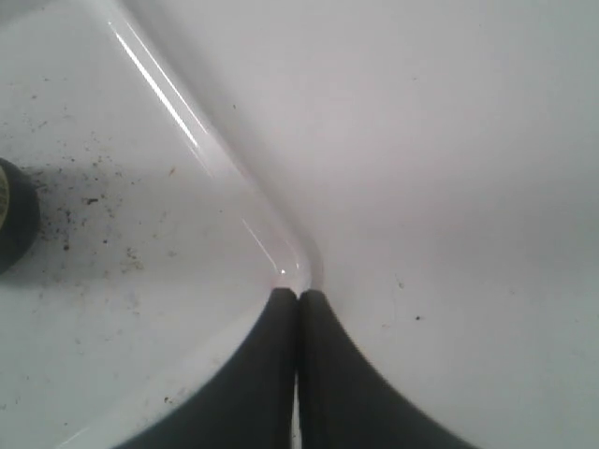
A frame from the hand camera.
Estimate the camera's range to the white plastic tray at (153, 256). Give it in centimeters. about 24.3 cm
